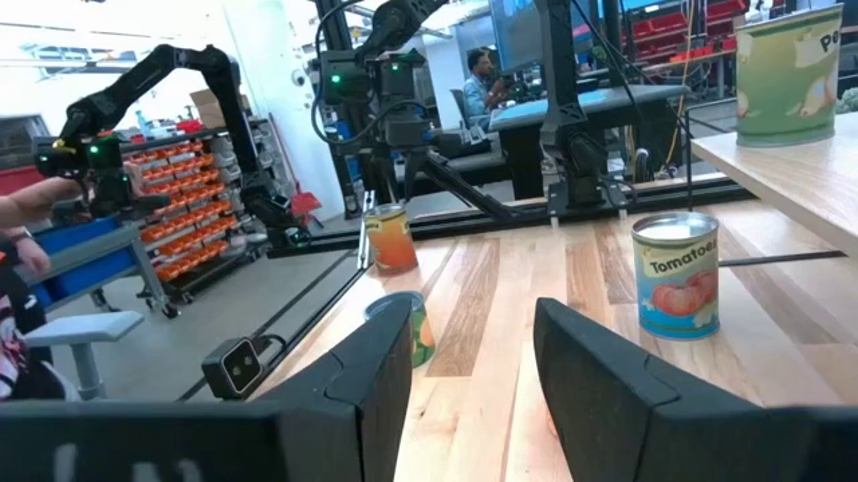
Prompt: If this scene were split into depth-ordered layers for compositing, would the layer for the orange can @ (385, 220) sit below the layer for the blue-labelled can @ (675, 236)?
Response: yes

Prompt: Is the blue-labelled can @ (675, 236) farther from the left or right edge of the photo?
Response: left

Prompt: If the orange can @ (385, 220) were moved slightly rightward in the frame, would it get farther from the blue-labelled can @ (675, 236) in the image?
Response: no

Prompt: Suppose a leash fixed at the camera lets a toy go as far as the orange can @ (385, 220) at most. Could the toy get to the blue-labelled can @ (675, 236)?
Response: yes

